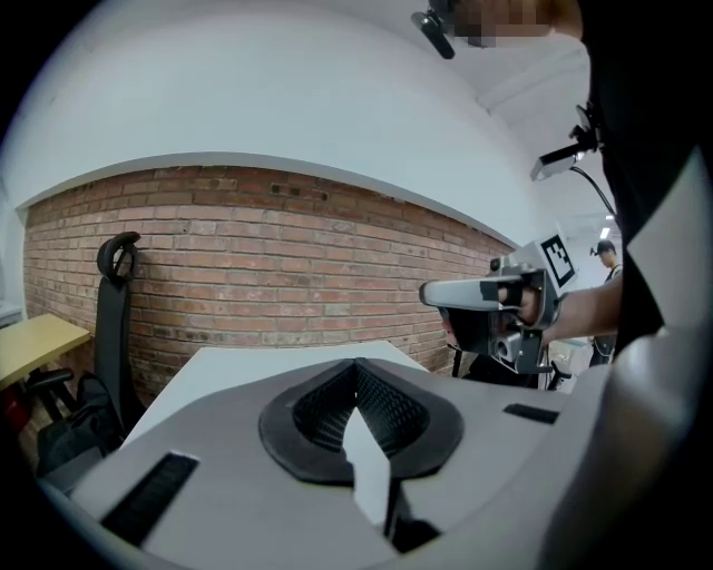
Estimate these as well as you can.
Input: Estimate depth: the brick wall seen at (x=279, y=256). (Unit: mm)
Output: 612
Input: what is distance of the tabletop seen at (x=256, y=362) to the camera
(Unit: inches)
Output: 19.9
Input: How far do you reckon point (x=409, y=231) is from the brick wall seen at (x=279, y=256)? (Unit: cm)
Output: 63.4
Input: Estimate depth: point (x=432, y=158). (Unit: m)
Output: 0.690
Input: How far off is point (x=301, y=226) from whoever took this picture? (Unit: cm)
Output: 63.3
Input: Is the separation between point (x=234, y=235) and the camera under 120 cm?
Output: yes
